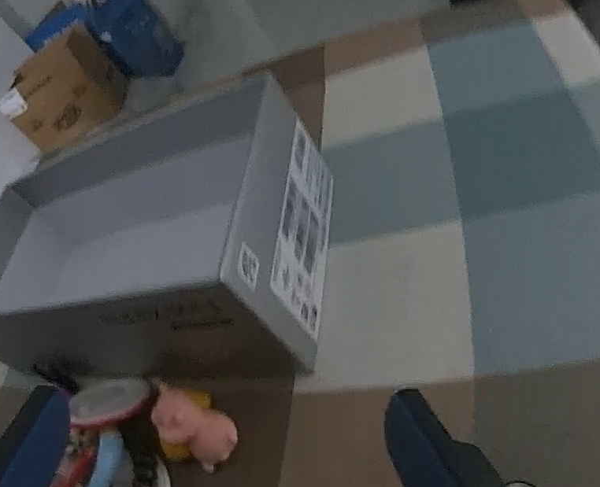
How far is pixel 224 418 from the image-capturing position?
16.2cm

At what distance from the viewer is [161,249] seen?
245 mm

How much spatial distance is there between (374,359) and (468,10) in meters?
0.21

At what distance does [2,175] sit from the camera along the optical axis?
1072 millimetres

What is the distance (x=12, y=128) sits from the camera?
111.7 cm

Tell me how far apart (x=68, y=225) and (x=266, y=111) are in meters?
0.17

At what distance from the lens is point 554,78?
197 mm

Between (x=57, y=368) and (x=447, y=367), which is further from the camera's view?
(x=57, y=368)

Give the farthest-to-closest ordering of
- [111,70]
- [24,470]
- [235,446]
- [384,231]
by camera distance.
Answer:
[111,70], [384,231], [235,446], [24,470]

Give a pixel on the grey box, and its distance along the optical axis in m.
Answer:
[138,267], 0.246 m

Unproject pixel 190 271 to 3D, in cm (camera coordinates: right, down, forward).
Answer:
(-5.2, 1.3, 22.6)

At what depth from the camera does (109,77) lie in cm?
111.0

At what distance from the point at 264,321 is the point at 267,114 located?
7.4 centimetres

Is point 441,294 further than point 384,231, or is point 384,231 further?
point 384,231

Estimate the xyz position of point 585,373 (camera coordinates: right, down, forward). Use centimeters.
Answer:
(8.8, 3.8, 12.6)

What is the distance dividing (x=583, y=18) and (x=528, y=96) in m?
0.40

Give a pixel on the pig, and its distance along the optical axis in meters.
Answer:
(197,428), 0.156 meters

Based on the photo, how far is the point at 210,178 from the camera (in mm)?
229

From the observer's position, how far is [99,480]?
14.7 centimetres
